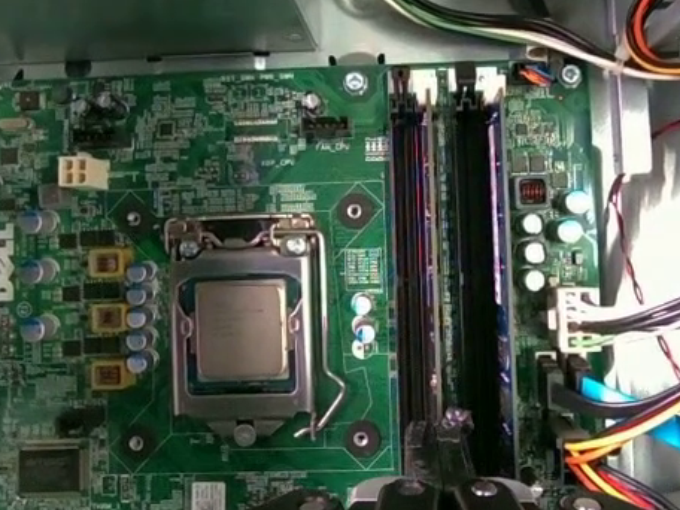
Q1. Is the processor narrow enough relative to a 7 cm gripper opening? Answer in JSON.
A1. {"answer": true}

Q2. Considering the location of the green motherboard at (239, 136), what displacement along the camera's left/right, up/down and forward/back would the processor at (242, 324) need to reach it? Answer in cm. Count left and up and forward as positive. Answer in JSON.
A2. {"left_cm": 0.4, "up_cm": 6.2, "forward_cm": 1.0}

